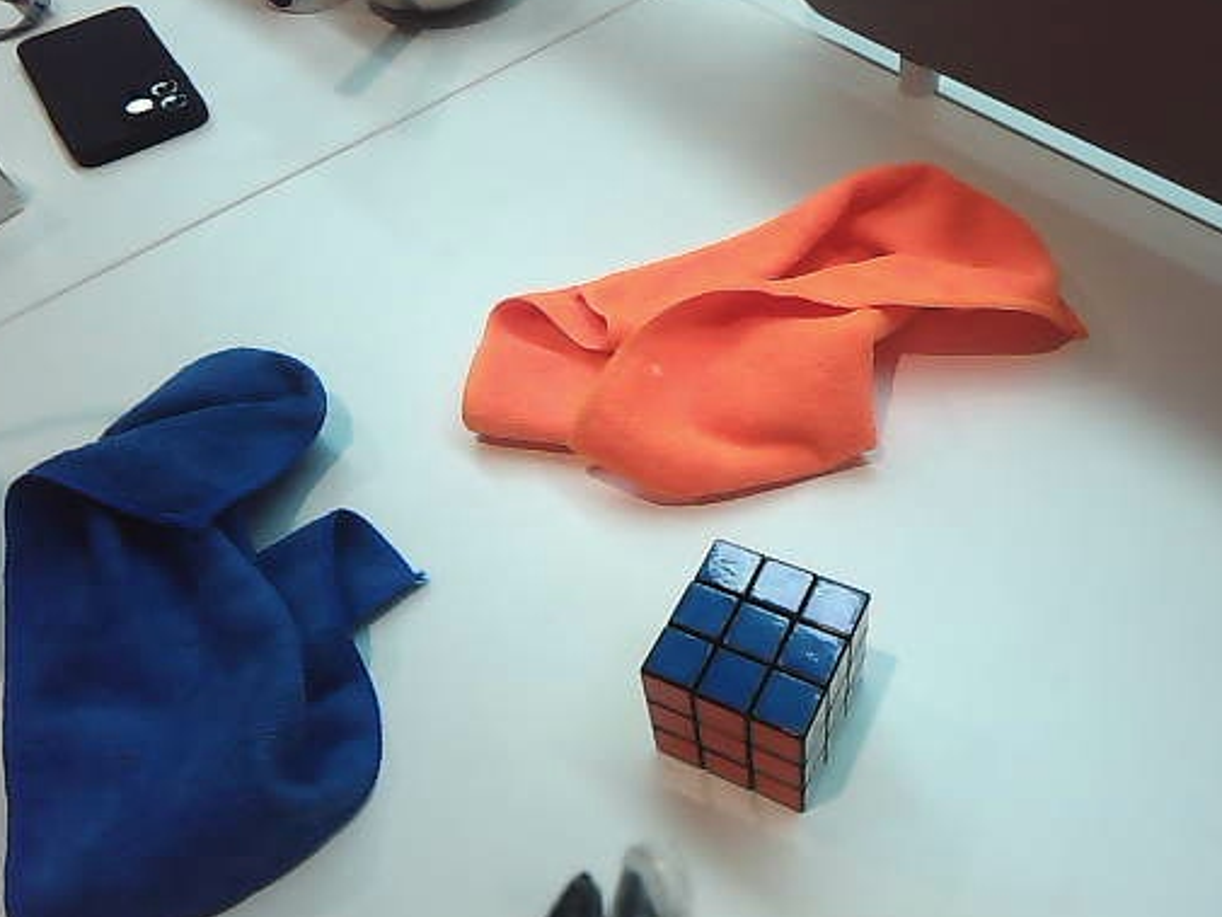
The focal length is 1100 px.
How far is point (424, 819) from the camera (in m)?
0.383
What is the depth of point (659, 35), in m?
0.703
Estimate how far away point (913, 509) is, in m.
0.456
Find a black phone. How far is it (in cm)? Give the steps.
Position in the image: (112, 85)
Opposite edges: (48, 115), (170, 54)
Apparent size = sqrt((170 - 48)**2 + (115 - 54)**2) = 136 px
True size ~ 8.1 cm
Depth = focal length * true size / apparent size = 1100 * 8.1 / 136 = 65.5 cm
